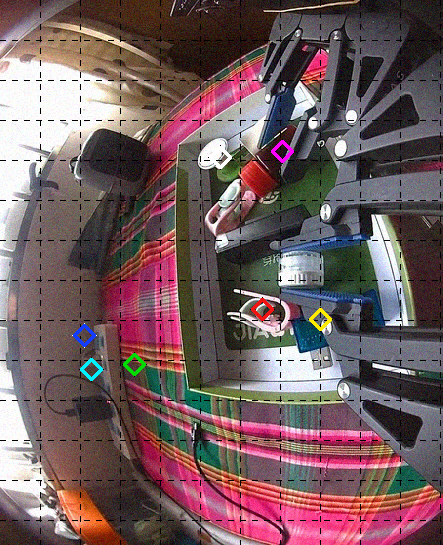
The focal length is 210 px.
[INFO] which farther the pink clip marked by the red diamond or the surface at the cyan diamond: the surface at the cyan diamond
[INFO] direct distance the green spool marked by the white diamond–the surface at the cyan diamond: 439 mm
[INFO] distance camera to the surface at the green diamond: 261 mm
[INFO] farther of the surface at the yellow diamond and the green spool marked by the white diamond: the green spool marked by the white diamond
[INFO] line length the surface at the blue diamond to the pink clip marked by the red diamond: 398 mm
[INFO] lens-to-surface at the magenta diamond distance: 123 mm
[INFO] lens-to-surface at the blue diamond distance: 342 mm
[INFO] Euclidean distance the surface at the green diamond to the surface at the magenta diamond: 310 mm
